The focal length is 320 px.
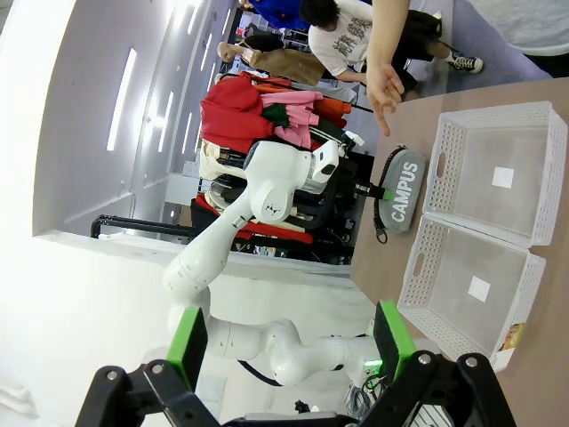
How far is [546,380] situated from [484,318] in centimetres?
17.7

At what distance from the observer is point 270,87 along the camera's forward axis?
6.214ft

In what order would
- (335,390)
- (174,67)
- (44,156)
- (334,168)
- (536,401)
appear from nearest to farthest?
(536,401)
(334,168)
(44,156)
(335,390)
(174,67)

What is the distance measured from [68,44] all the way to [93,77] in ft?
1.794

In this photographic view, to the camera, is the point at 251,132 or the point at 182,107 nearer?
the point at 251,132

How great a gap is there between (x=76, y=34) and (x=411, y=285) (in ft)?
7.849

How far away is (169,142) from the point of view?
5.398 meters

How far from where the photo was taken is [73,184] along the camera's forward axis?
7.153ft

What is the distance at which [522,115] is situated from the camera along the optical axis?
0.399 metres

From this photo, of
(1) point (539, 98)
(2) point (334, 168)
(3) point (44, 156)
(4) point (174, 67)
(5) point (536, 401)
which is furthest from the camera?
(4) point (174, 67)

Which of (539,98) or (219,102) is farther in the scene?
(219,102)

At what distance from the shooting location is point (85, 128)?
7.158 ft

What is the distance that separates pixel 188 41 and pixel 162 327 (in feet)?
15.555

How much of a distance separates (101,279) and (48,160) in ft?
2.921

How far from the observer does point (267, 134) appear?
1801 millimetres

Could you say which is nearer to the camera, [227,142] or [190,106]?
[227,142]

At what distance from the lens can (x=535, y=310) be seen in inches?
14.90

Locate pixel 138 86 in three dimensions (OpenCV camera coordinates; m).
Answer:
(-1.694, -1.503, 3.165)

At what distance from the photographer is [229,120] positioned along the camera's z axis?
1.786 m

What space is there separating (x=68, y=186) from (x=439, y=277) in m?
2.546

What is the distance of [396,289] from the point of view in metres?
0.788

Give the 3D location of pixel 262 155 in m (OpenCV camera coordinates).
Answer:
(-0.053, -0.134, 0.657)

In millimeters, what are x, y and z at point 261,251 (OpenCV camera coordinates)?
(-215, 253, 2599)
